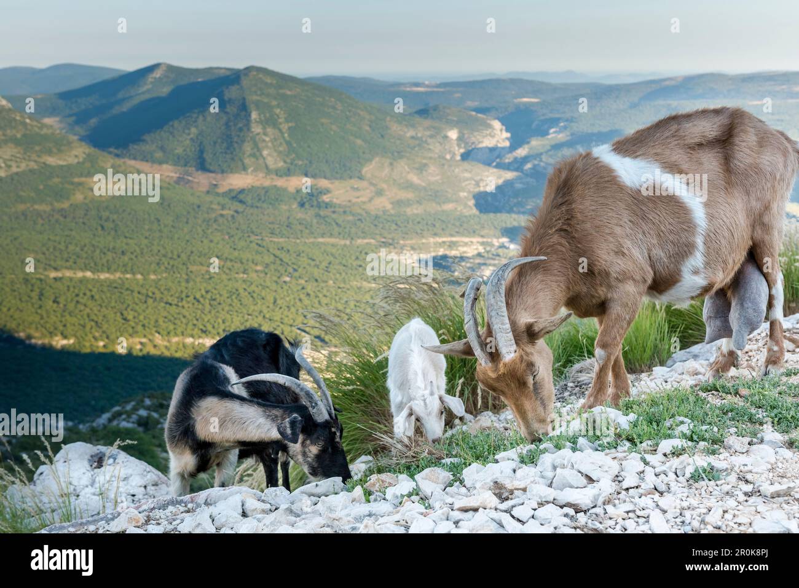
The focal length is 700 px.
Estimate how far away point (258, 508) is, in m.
4.49
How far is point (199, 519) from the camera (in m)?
4.16
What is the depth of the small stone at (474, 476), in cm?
433.8
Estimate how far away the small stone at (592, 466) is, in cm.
399.9
